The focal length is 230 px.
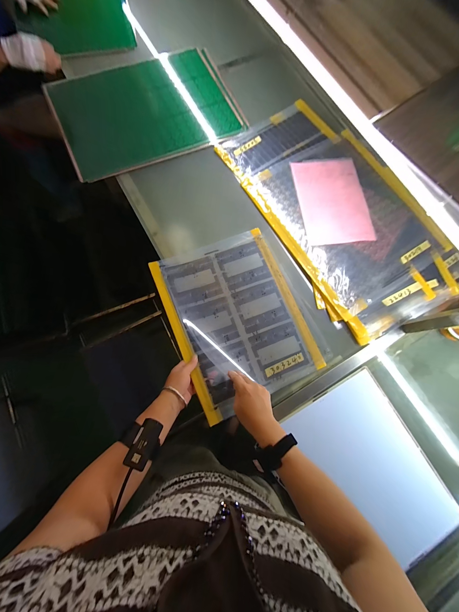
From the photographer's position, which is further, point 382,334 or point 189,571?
point 382,334

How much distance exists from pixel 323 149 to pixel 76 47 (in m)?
1.056

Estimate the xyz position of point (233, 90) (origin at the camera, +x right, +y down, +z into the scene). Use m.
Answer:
(0.014, -0.757, 0.813)

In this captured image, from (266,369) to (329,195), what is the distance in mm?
569

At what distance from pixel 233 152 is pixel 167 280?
1.576ft

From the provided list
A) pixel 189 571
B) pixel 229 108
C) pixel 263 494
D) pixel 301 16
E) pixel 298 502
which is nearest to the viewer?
pixel 189 571

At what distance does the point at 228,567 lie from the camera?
0.195 meters

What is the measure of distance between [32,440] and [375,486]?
1233 millimetres

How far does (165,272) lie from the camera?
0.622 meters

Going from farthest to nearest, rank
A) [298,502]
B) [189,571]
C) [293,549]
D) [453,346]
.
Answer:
[453,346], [298,502], [293,549], [189,571]

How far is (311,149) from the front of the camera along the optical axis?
2.433ft

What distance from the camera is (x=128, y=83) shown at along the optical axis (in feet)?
2.508

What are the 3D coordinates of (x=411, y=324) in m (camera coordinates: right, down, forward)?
(0.487, 0.050, 0.618)

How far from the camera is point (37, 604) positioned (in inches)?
6.23

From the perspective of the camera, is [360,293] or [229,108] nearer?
[360,293]

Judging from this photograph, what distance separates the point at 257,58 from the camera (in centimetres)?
74.7

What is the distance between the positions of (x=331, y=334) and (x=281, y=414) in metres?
0.251

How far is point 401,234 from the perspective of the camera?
67.5cm

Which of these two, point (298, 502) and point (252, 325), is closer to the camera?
point (298, 502)

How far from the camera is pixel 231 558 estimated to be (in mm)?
200

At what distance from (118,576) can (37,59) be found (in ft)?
4.069

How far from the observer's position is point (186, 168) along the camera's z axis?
0.691 m

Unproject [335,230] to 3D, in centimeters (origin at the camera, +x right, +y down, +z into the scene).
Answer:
(31.2, -22.3, 68.3)
